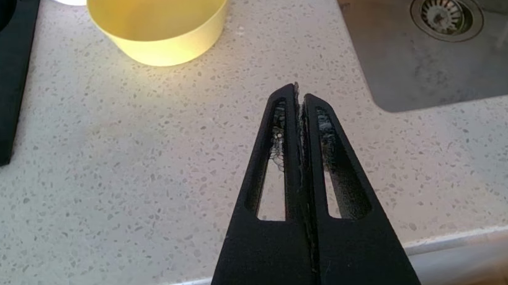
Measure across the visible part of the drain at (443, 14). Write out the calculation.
True size ≈ 11.4 cm
Edges: (411, 7), (482, 23)
Size in the image = √((482 - 411)² + (23 - 7)²) = 73 px
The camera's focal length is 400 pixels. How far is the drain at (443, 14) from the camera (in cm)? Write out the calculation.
Depth = focal length × true size / size in the image = 400 × 11.4 / 73 = 62.5 cm
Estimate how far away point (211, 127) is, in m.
0.321
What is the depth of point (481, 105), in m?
0.320
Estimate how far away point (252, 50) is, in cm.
36.1
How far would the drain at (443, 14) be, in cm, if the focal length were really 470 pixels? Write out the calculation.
Depth = focal length × true size / size in the image = 470 × 11.4 / 73 = 73.4 cm
